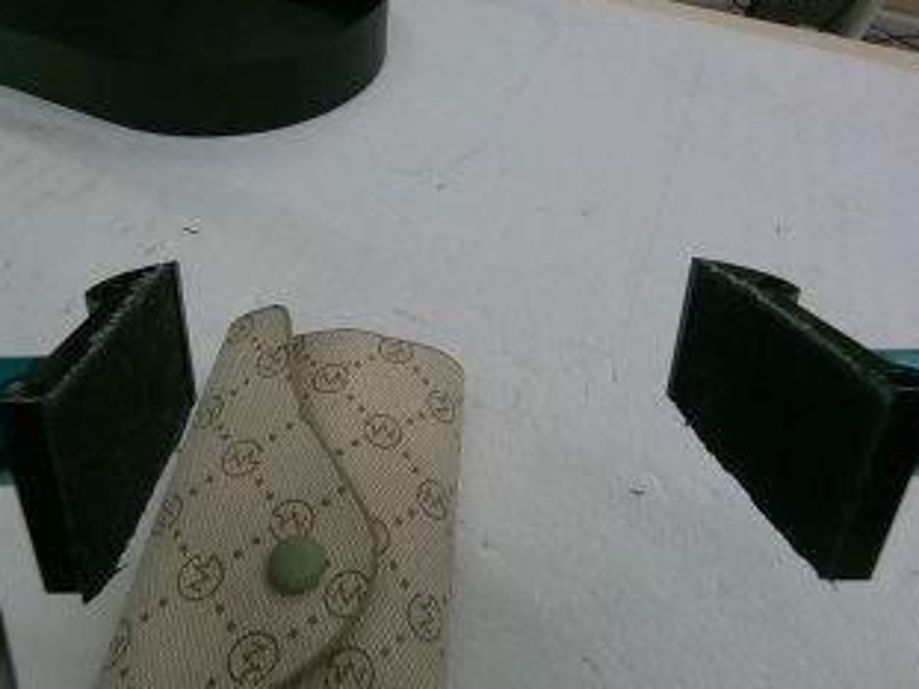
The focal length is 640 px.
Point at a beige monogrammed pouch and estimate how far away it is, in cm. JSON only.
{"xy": [291, 592], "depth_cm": 11.1}
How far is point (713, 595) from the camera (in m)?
0.141
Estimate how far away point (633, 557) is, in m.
0.146
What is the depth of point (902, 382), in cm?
7.0
